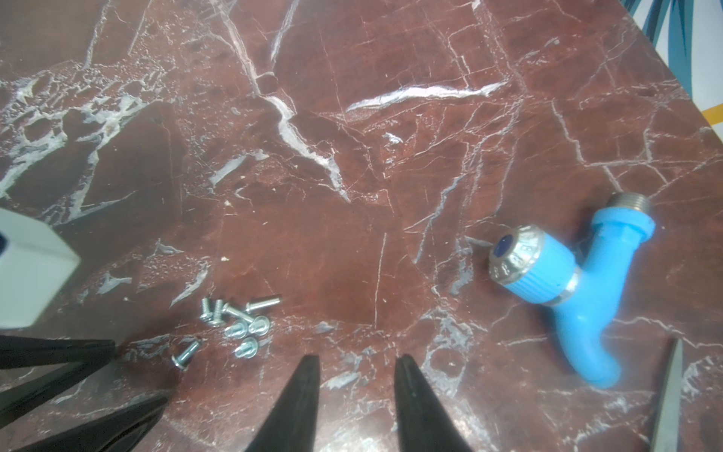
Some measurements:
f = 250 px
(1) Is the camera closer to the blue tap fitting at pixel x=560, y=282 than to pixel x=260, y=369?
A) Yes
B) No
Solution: A
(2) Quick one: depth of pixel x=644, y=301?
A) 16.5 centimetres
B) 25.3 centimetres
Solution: A
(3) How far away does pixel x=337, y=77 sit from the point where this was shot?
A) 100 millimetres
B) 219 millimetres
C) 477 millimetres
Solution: B
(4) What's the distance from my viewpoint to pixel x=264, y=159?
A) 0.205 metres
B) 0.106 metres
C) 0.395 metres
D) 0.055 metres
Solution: A
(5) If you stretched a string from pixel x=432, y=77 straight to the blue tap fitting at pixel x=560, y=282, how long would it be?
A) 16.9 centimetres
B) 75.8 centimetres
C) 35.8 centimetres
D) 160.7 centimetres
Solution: A
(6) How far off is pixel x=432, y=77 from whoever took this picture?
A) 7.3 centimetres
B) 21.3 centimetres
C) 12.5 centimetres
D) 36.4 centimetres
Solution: B
